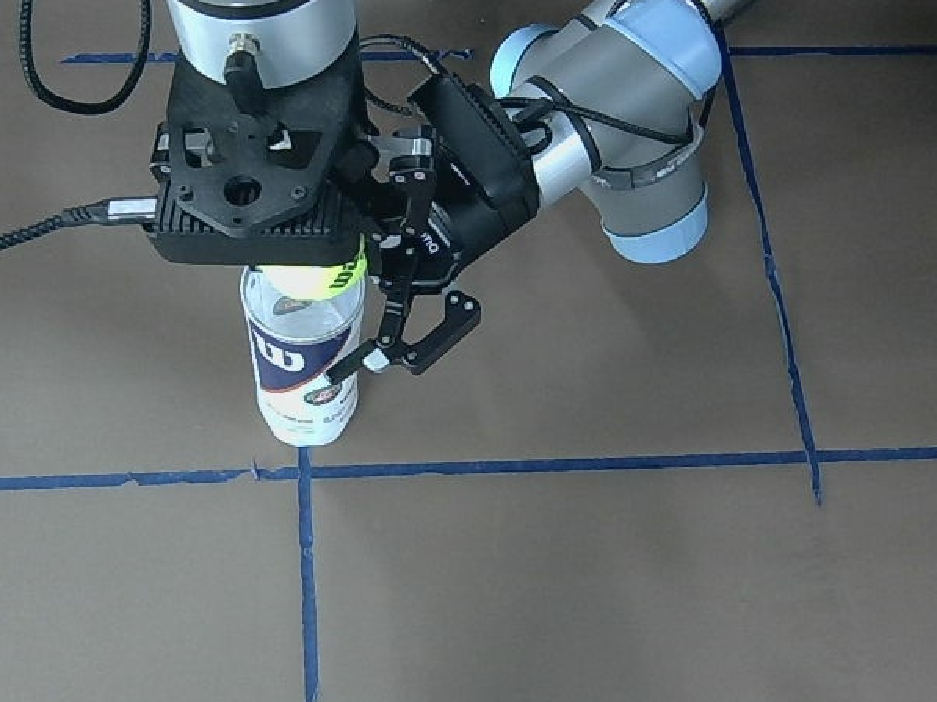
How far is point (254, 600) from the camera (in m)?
0.795
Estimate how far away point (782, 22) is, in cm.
104.0
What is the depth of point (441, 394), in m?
0.865
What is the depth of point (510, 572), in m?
0.813
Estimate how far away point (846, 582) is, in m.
0.816
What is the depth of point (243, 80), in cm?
41.1
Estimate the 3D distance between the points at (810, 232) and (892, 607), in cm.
32.2
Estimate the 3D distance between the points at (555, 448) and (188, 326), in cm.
31.1
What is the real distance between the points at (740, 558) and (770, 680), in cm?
8.9
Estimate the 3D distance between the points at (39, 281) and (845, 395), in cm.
66.6
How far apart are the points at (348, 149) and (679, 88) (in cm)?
28.6
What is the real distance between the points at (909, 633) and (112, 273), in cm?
68.0
